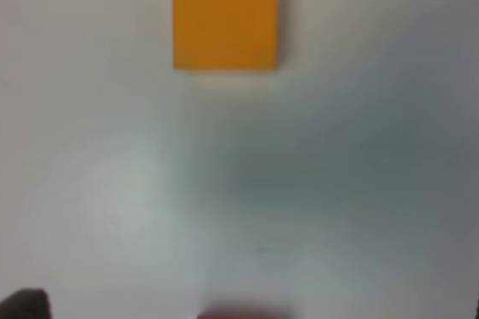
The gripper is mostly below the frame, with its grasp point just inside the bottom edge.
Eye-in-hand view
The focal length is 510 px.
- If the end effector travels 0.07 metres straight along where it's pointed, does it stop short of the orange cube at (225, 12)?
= yes
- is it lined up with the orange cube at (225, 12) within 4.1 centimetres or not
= no
